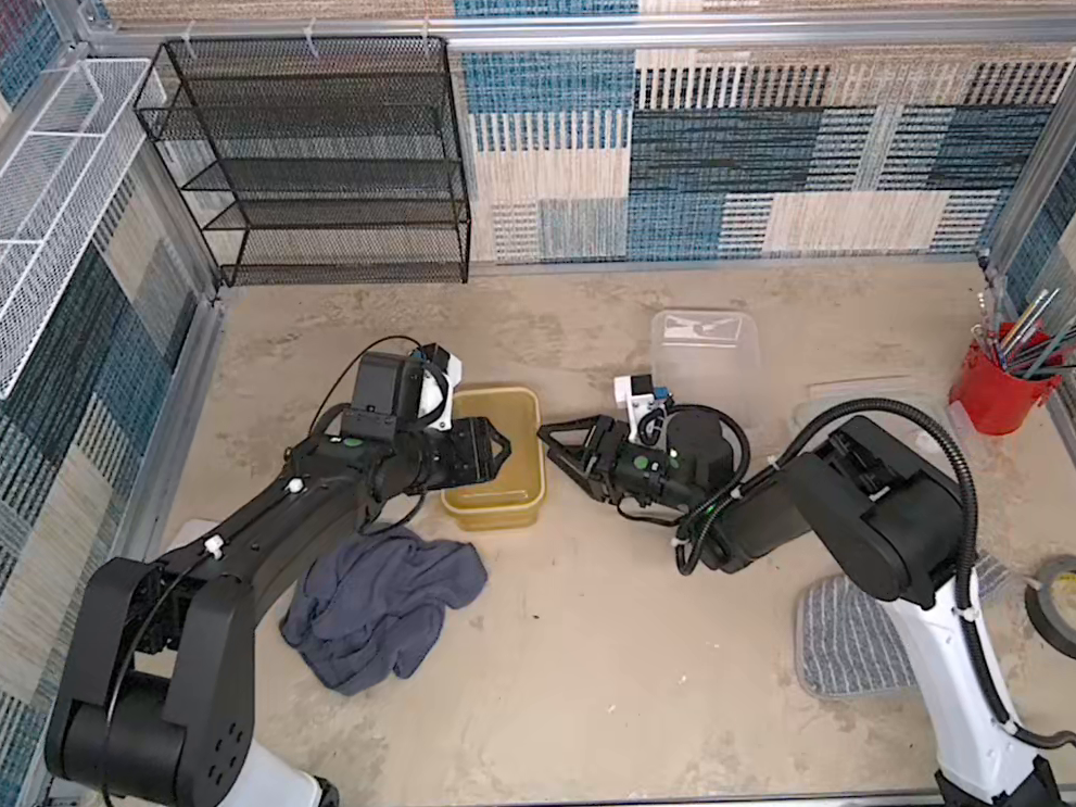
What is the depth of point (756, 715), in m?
0.831
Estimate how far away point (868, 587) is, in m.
0.616
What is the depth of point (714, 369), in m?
1.115
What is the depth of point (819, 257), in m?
1.270
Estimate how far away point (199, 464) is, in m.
1.033
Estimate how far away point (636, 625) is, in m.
0.890
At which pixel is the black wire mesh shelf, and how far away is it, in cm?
(299, 159), 111.4 cm
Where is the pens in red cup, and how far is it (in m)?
(1034, 340), 1.001 m
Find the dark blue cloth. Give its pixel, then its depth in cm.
(369, 600), 86.5 cm
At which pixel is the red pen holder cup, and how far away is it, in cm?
(996, 400), 101.1 cm
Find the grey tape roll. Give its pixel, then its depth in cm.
(1042, 617), 86.9 cm
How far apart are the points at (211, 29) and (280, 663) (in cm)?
70.4
